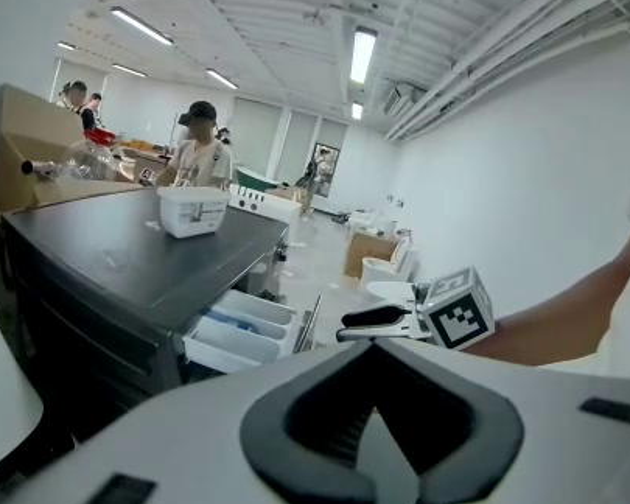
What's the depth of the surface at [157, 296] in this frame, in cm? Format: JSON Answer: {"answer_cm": 32.1}
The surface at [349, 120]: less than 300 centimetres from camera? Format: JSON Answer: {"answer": false}
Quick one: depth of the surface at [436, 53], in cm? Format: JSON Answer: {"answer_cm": 167.1}
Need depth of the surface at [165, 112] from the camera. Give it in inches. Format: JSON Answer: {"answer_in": 169.4}
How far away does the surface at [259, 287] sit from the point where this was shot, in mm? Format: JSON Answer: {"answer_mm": 546}
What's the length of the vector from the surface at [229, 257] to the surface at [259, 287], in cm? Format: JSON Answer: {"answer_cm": 10.1}
